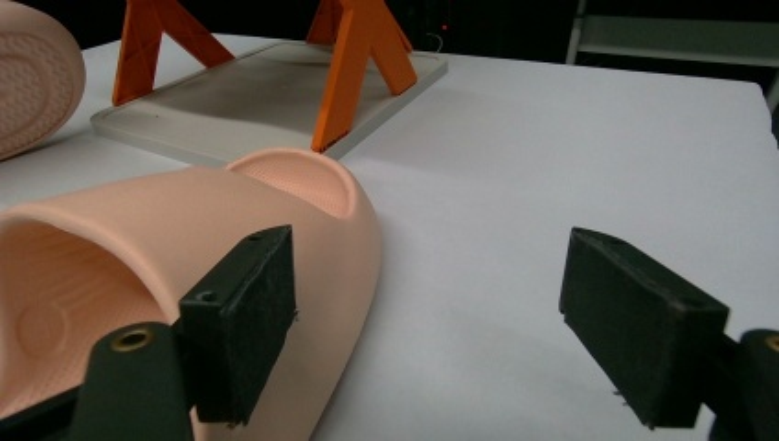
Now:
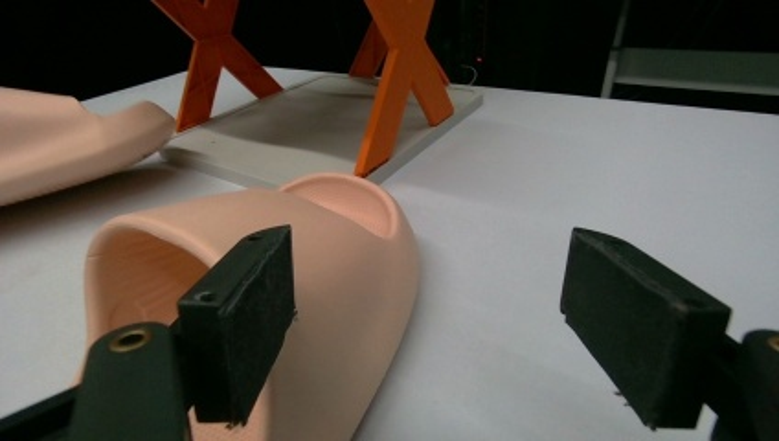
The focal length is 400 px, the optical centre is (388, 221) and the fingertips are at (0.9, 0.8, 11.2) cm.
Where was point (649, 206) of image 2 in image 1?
[618, 177]
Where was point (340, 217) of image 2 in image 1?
[293, 198]
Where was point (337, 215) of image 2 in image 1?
[289, 196]
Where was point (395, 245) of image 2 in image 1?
[354, 224]
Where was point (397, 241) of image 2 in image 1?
[356, 220]
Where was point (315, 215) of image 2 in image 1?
[265, 197]
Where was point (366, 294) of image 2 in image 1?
[322, 282]
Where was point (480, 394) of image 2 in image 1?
[450, 381]
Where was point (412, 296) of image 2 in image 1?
[374, 278]
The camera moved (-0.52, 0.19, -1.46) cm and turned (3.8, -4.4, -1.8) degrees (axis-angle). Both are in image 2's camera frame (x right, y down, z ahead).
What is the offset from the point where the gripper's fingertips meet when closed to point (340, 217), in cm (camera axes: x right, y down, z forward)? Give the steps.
Same point in image 1: (293, 198)
Lens distortion: small, but the parallax is too slight for a reliable depth
Depth by eye ≈ 17.2 cm
Right of the camera = (x − centre x) × depth ÷ focal length = (340 − 388) × 17.2 ÷ 400 = -2.1 cm
Down from the camera = (y − centre y) × depth ÷ focal length = (217 − 221) × 17.2 ÷ 400 = -0.2 cm
Offset = (right, down, depth) − fingertips = (-2.1, -0.2, 17.2) − (0.9, 0.8, 11.2) = (-3.0, -1.0, 6.0) cm
Would closing now pinch that exact spot? no
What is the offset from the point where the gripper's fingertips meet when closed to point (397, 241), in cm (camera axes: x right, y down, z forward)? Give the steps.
Same point in image 1: (356, 220)
Lens distortion: small
Without the rotation = (356, 220) rotated by (-3.8, 4.4, 1.8) degrees = (386, 246)
Shift in x = 386 − 397 = -11 px
Pixels from centre = 386 − 388 = -2 px
Depth = (focal length × move right − pixels from centre × move ahead) ÷ shift = (400 × (-0.52) − (-2) × (-1.46)) ÷ (-11) = (-208 − 2.92) ÷ (-11) = -210.92 ÷ (-11) = 19.2 cm
Right of the camera = (x − centre x) × depth ÷ focal length = (397 − 388) × 19.2 ÷ 400 = 0.4 cm
Down from the camera = (y − centre y) × depth ÷ focal length = (241 − 221) × 19.2 ÷ 400 = 1.0 cm
Offset = (right, down, depth) − fingertips = (0.4, 1.0, 19.2) − (0.9, 0.8, 11.2) = (-0.5, 0.2, 8.0) cm
Would closing now pinch that exact spot? no
